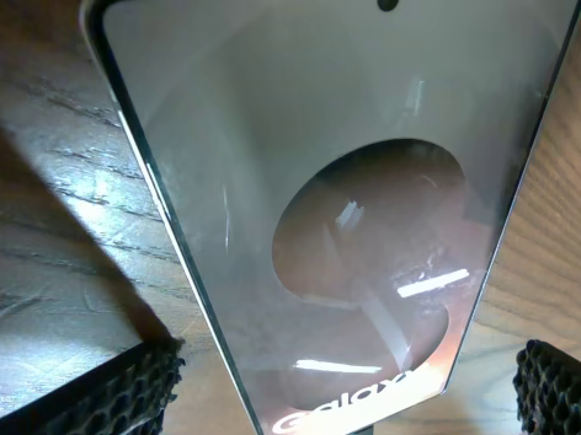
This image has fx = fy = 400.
Is it an upward or downward move in the gripper's image to point at the phone?
up
camera to the phone distance pls
I need it in mm. Roughly is fine.
68
